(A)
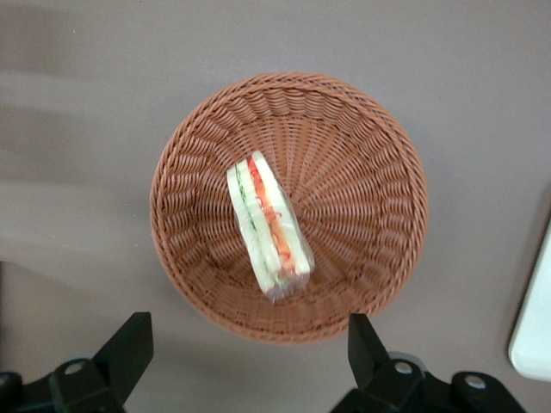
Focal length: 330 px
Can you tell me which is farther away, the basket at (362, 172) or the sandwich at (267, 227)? basket
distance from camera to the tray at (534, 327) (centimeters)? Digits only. 42.5
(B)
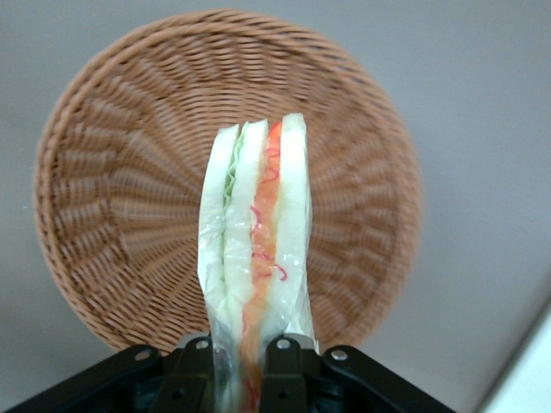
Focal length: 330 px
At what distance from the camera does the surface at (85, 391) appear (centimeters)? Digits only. 9.2
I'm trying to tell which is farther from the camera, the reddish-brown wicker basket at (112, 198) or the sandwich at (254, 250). reddish-brown wicker basket
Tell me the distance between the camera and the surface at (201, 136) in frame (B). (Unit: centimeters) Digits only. 28.1
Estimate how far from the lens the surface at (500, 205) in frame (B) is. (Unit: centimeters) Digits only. 30.5
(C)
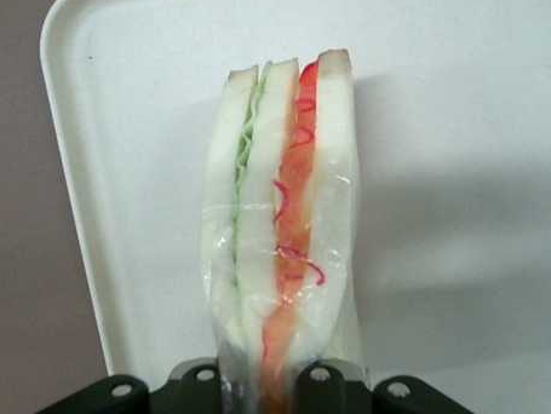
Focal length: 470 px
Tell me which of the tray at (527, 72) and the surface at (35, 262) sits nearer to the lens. tray at (527, 72)
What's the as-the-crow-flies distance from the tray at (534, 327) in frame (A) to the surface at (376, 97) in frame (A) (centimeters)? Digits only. 35.6
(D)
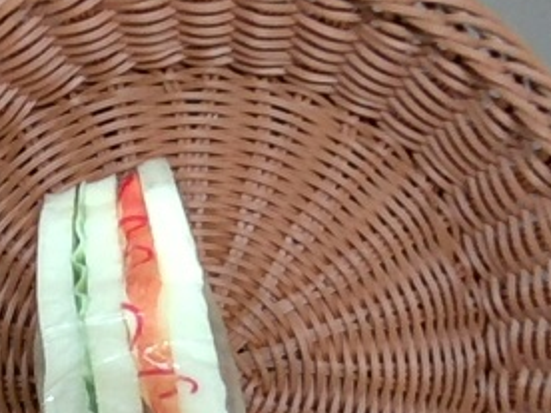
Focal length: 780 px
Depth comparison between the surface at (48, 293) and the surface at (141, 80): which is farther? surface at (141, 80)
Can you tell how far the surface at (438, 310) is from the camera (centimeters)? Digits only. 29.3
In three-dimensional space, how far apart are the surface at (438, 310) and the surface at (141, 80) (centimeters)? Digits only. 13.7
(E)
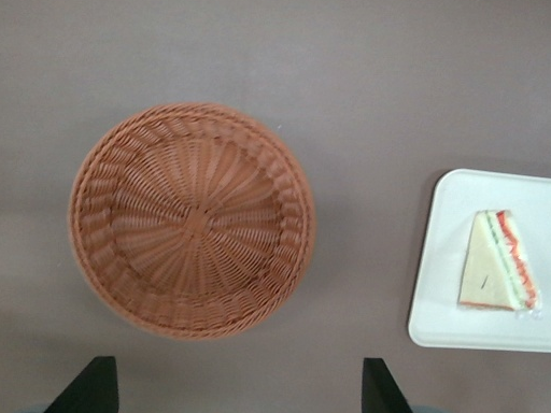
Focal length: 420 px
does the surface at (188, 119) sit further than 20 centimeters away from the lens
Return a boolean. true
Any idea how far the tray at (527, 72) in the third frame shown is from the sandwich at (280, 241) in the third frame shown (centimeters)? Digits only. 14.4
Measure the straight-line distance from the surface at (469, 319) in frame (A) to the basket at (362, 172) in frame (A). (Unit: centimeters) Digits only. 24.5
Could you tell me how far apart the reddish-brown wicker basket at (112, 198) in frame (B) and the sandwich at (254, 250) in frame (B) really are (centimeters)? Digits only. 20.7
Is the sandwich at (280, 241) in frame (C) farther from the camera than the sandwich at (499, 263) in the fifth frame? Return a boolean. false
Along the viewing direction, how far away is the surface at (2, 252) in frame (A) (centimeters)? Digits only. 42.2
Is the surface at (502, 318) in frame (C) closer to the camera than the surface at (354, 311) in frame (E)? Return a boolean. true
